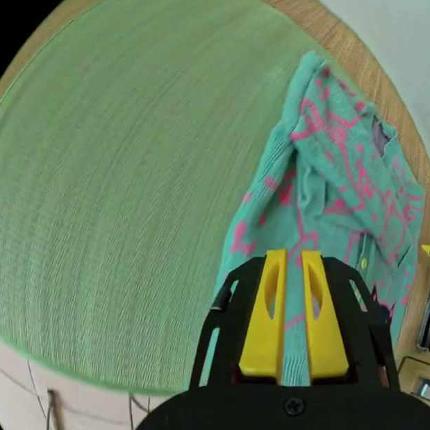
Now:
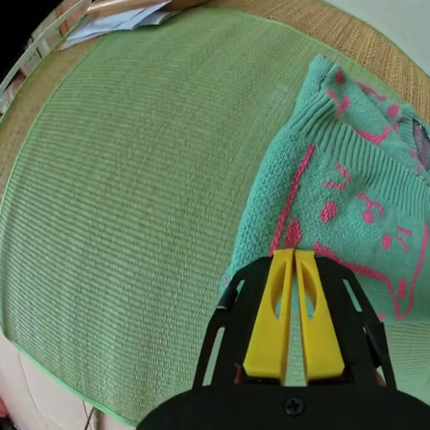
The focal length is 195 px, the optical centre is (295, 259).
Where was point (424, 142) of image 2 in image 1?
[380, 135]
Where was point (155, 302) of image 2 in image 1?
[149, 241]
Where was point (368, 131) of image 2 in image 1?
[341, 119]
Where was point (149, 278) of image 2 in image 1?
[146, 215]
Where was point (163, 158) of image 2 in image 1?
[172, 106]
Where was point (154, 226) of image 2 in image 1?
[157, 164]
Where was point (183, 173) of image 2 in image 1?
[190, 122]
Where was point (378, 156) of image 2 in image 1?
[347, 139]
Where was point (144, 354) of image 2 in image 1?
[130, 302]
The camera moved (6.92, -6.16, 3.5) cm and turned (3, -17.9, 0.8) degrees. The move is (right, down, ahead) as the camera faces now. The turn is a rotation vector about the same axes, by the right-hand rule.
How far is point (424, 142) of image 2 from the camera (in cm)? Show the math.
Match in image 1: (380, 135)
Lens distortion: too large to triangulate
Estimated depth ~ 36.5 cm
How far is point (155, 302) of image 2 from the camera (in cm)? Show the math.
Match in image 1: (149, 241)
Lens distortion: too large to triangulate
Estimated depth ~ 20.3 cm
